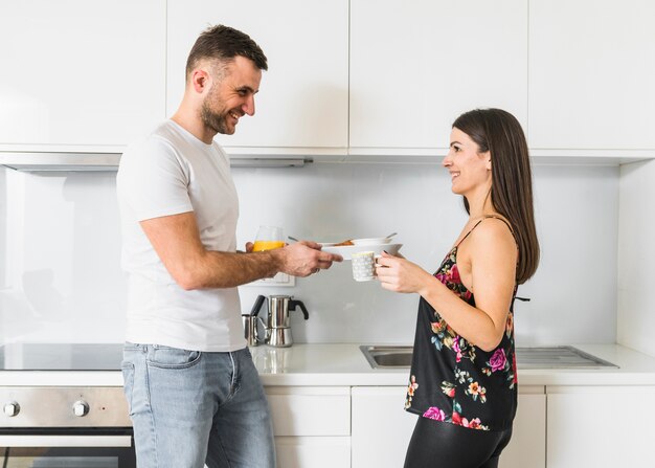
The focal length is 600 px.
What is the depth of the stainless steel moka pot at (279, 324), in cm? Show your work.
Edges: (241, 315), (309, 314)
True size ≈ 24.9 cm
Apparent size = √((309 − 241)² + (315 − 314)²) = 68 px
Depth = focal length × true size ÷ apparent size = 600 × 24.9 ÷ 68 = 219.7 cm
